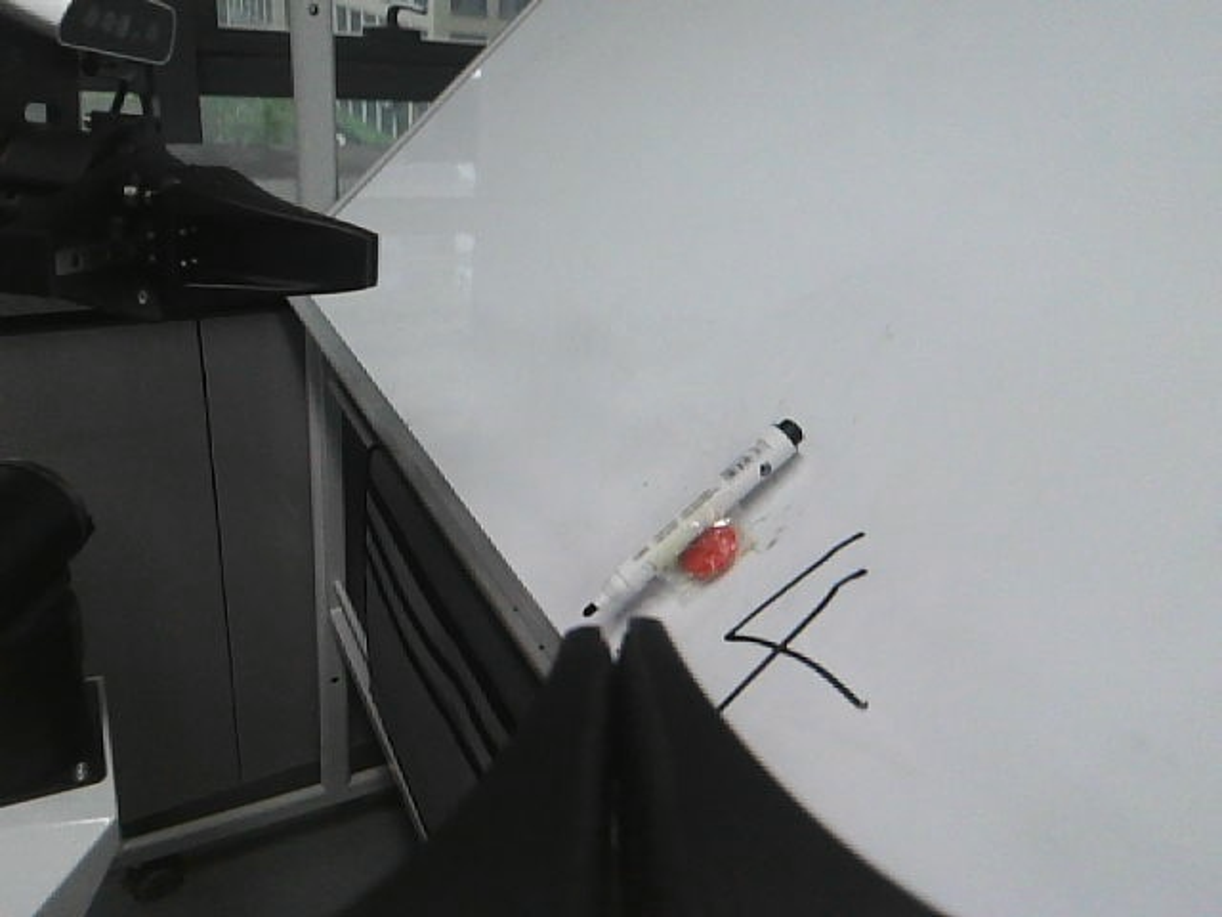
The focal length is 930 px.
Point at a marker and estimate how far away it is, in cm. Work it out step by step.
Location: (774, 447)
Opposite edges: (597, 612), (797, 426)
Apparent span = sqrt((797 - 597)^2 + (612 - 426)^2) = 273 px
Actual span ≈ 12.5 cm
Depth = focal length * actual span / apparent span = 930 * 12.5 / 273 = 42.6 cm
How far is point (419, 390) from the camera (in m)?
0.658
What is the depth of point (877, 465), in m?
0.406
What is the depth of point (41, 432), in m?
0.953
